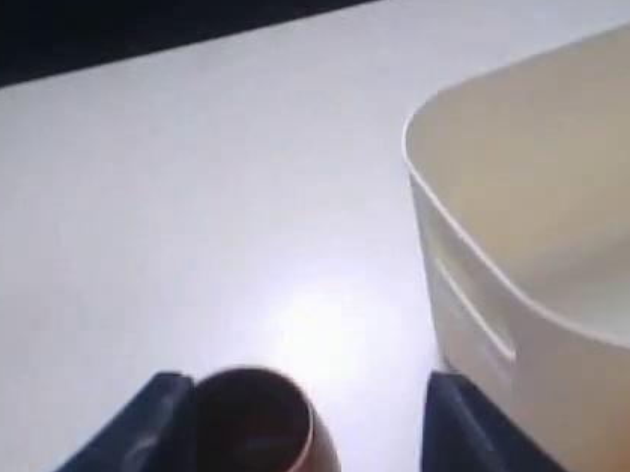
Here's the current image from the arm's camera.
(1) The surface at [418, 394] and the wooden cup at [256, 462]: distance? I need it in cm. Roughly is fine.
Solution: 10 cm
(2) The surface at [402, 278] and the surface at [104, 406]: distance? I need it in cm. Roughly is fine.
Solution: 19 cm
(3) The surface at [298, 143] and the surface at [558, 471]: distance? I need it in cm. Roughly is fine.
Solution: 51 cm
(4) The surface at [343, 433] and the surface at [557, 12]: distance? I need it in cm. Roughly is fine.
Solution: 47 cm
